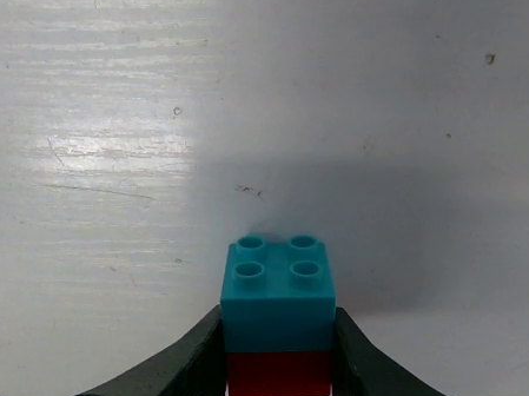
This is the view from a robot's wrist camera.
- Range to the cyan-over-red lego located at 279,294?
- around 12.4 cm
